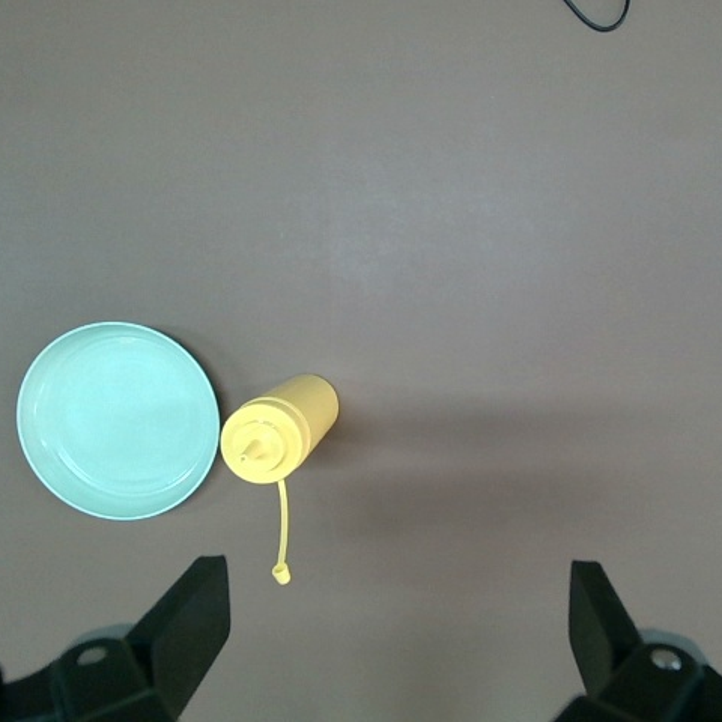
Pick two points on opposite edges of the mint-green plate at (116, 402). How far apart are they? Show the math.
Actual size: about 19.7 cm
Opposite edges: (109, 518), (127, 324)
Apparent size = sqrt((127 - 109)^2 + (518 - 324)^2) = 195 px
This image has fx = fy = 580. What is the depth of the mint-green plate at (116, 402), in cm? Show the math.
Depth = focal length * actual size / apparent size = 580 * 19.7 / 195 = 58.6 cm
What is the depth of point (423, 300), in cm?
58.3
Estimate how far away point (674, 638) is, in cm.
59.8
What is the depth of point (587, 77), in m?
0.564
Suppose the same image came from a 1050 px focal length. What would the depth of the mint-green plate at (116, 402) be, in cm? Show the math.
Depth = focal length * actual size / apparent size = 1050 * 19.7 / 195 = 106.1 cm
